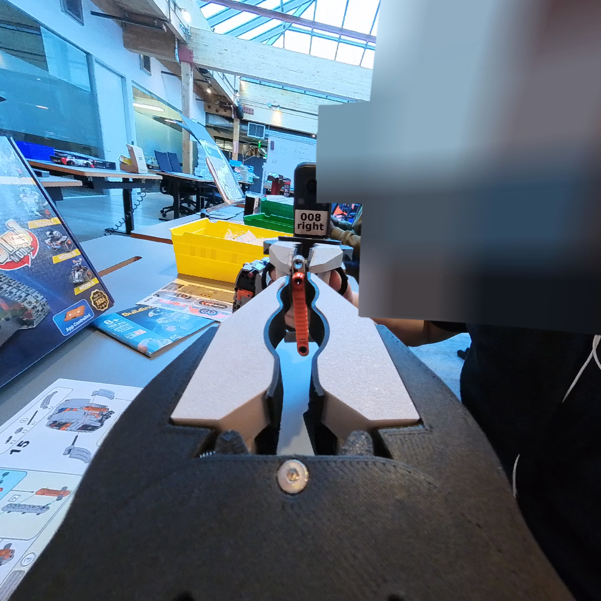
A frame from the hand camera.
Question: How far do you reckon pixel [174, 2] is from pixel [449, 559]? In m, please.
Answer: 6.906 m

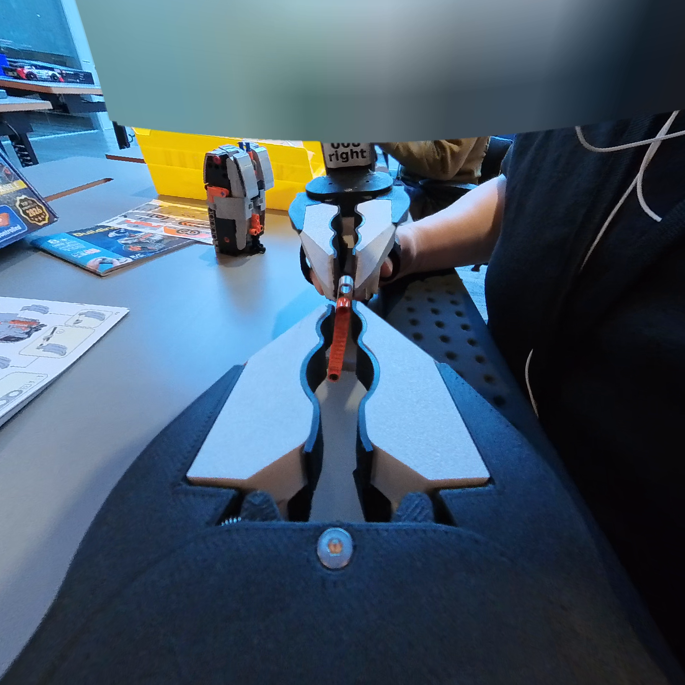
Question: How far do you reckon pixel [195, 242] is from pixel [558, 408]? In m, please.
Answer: 0.432 m

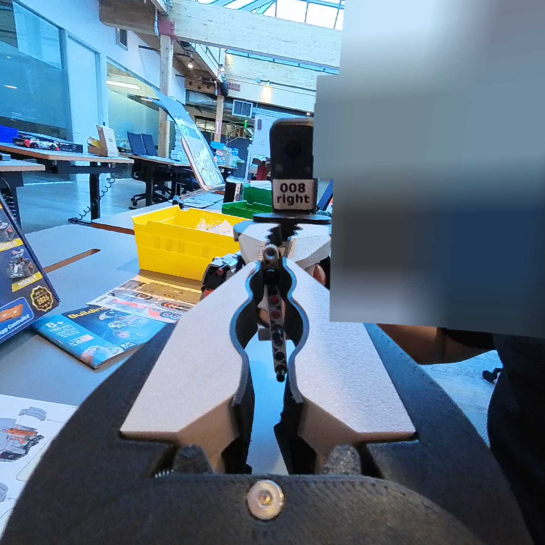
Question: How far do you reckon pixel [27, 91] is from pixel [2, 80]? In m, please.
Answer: 0.340 m

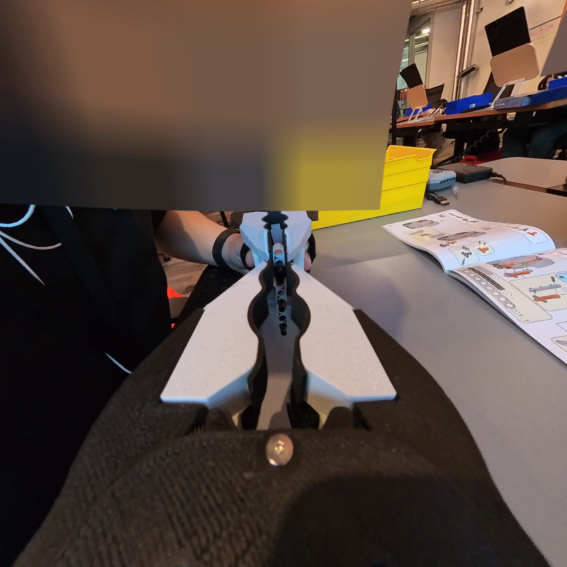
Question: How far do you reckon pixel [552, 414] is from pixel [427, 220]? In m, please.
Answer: 0.343 m

